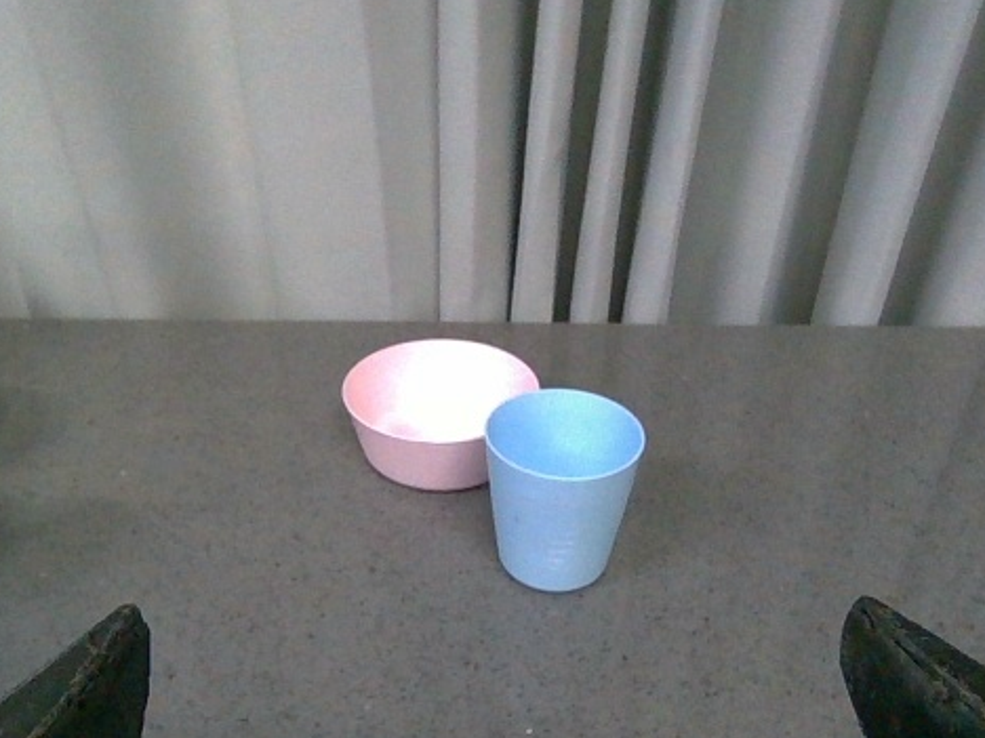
[request] Farther one, the cup at [565, 446] or the pink bowl at [419, 396]?
[reply] the pink bowl
[request] What's your best estimate of how long the cup at [565, 446] is?
[reply] 10.0 centimeters
[request] Would the cup at [565, 446] make it through a 4 centimeters-wide passage?
[reply] nope
